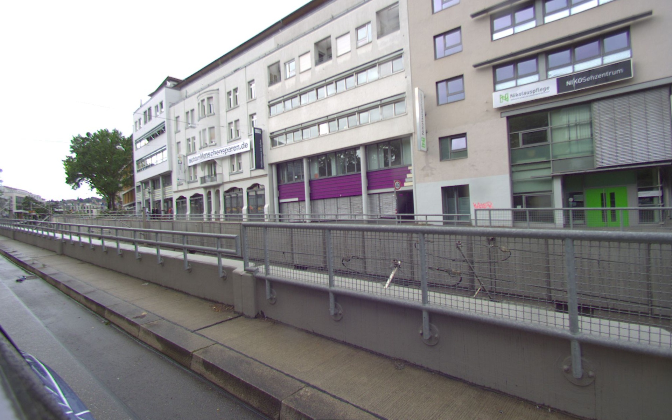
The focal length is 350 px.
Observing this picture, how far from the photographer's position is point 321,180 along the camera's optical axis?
31.0 m

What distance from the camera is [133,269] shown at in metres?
6.93

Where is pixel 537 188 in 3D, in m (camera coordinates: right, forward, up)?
(11.91, 20.09, 1.13)

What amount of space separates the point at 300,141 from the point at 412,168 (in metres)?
11.4

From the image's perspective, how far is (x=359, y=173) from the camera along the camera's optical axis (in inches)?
1126

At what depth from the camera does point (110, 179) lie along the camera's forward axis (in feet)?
224

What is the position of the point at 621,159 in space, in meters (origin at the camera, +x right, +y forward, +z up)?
(14.58, 17.54, 2.39)

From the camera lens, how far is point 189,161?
44.1 metres

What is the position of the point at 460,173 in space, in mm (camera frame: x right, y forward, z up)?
(8297, 22318, 2208)

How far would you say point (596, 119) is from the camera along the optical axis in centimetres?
1819

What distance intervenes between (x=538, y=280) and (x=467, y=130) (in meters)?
14.7

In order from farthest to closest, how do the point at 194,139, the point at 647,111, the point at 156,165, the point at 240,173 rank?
1. the point at 156,165
2. the point at 194,139
3. the point at 240,173
4. the point at 647,111

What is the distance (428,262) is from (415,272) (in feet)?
2.29

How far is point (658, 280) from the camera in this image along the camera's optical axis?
25.5 ft

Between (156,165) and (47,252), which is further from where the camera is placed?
(156,165)

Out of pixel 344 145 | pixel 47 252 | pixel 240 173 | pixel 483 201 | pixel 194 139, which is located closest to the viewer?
pixel 47 252

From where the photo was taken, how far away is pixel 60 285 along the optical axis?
6711mm

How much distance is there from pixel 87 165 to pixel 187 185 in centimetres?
3505

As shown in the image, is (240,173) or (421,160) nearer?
(421,160)

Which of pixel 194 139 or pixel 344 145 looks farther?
pixel 194 139

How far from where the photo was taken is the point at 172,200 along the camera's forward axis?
48.3 m

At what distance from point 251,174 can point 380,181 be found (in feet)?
50.5

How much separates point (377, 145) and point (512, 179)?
1023cm
